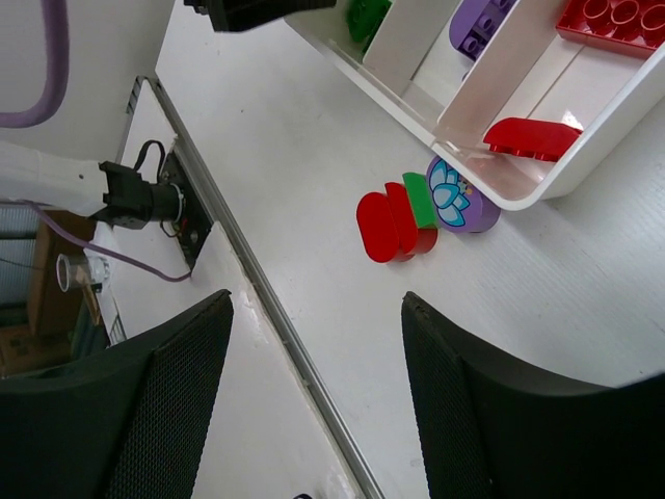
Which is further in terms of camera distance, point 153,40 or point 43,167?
point 153,40

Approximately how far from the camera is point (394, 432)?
0.390 metres

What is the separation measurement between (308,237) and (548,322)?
0.266 m

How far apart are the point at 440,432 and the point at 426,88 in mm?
314

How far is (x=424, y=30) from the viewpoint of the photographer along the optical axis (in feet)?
1.058

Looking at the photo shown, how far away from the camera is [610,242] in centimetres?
26.0

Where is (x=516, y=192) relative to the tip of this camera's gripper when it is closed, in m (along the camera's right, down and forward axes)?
(0.115, -0.054, 0.090)

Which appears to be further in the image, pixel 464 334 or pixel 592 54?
pixel 592 54

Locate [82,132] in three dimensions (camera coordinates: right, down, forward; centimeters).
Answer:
(-52.6, -25.8, 84.6)

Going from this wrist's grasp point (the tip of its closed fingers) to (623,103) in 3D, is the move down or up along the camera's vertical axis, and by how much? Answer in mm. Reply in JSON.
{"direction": "up", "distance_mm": 85}

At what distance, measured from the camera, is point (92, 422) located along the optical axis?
0.064 m

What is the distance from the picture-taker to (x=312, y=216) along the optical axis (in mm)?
464

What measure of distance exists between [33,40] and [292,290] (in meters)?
0.643

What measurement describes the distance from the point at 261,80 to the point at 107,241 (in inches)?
27.22

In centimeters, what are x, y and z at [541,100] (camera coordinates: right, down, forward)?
(14.6, -10.8, 28.1)

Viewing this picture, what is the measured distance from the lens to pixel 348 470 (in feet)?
1.424

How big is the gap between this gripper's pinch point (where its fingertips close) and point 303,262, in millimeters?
327

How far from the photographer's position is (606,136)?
0.209 meters

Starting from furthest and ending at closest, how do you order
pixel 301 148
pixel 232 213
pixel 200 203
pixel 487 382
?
pixel 200 203 → pixel 232 213 → pixel 301 148 → pixel 487 382

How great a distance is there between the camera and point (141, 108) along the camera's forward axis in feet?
2.634

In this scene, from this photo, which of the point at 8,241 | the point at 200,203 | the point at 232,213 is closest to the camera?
the point at 232,213

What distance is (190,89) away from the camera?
2.187 ft

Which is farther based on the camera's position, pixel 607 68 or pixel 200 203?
pixel 200 203

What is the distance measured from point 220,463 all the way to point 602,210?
0.620m

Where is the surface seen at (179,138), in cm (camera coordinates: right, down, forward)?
(-26.6, -20.2, 70.2)

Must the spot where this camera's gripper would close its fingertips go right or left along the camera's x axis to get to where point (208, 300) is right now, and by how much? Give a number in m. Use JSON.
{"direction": "left", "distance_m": 0.035}

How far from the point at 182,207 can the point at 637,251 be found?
614 mm
